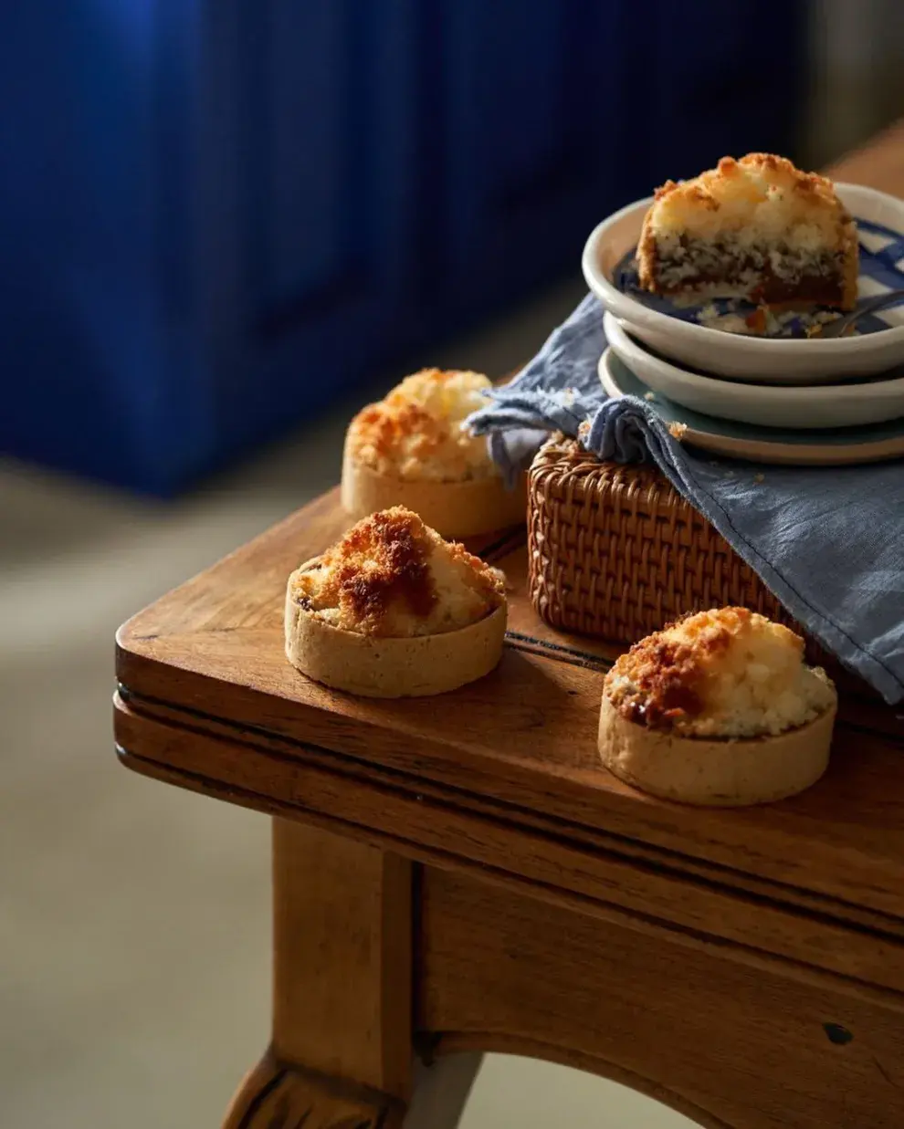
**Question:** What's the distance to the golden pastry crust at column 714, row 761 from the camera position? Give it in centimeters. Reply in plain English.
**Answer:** From where the picture was taken, the golden pastry crust at column 714, row 761 is about 72.6 centimeters away.

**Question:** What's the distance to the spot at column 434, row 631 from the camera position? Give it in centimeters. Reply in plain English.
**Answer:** From where the picture was taken, the spot at column 434, row 631 is about 79.0 centimeters away.

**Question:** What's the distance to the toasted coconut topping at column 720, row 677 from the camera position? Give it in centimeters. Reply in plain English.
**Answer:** From where the picture was taken, the toasted coconut topping at column 720, row 677 is about 73.4 centimeters away.

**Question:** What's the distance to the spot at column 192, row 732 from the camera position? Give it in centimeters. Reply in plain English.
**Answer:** From where the picture was taken, the spot at column 192, row 732 is about 81.4 centimeters away.

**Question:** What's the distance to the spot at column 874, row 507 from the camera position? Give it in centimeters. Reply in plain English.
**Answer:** From where the picture was taken, the spot at column 874, row 507 is about 79.9 centimeters away.

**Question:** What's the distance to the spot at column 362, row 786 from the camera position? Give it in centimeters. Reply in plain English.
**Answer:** From where the picture was taken, the spot at column 362, row 786 is about 78.3 centimeters away.

